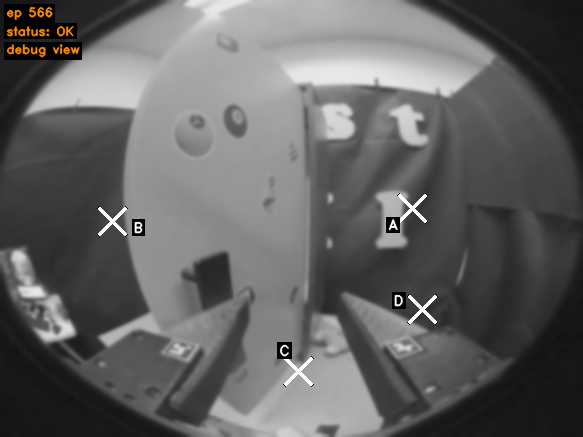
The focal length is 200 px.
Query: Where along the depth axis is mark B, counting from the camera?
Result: 89.7 cm
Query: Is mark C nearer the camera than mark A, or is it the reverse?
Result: mark C
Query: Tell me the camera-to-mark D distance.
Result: 87.8 cm
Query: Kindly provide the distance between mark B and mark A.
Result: 170.4 cm
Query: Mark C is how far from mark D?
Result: 84.7 cm
